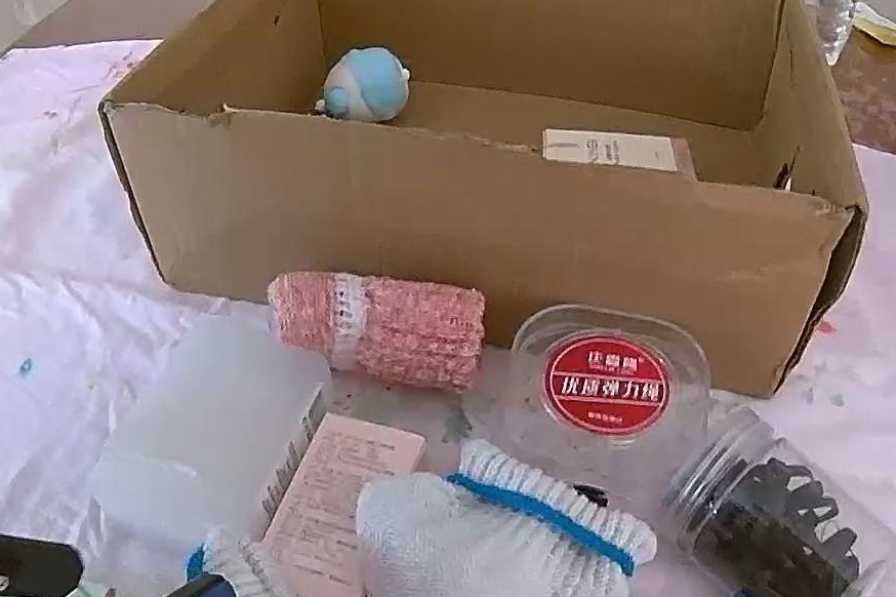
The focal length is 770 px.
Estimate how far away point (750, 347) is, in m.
0.285
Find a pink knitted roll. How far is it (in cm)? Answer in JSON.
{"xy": [379, 323], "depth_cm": 26.4}
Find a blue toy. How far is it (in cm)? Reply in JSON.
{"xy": [364, 84], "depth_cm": 39.6}
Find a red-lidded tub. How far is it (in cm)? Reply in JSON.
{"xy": [610, 380], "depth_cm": 26.7}
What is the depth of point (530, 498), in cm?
23.3
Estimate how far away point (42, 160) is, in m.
0.416
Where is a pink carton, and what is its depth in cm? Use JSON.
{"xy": [338, 508], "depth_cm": 24.7}
